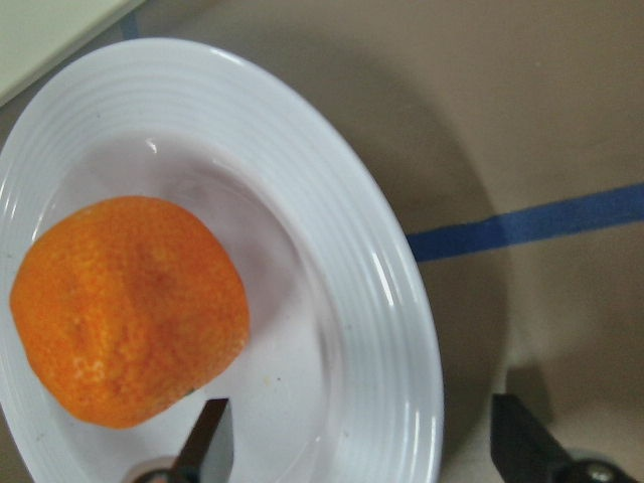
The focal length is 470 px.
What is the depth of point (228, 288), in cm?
15.7
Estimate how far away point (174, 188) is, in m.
0.184
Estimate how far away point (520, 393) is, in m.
0.146
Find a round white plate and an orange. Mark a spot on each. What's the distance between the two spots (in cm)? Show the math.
Round white plate: pixel (334, 386), depth ≈ 15.7 cm
Orange: pixel (131, 307), depth ≈ 13.3 cm
Gap across the image ≈ 6.6 cm
Depth gap = 15.7 - 13.3 = 2.4 cm
Total distance = √(gap across the image² + depth gap²) = √(6.6² + 2.4²) = 7.0 cm
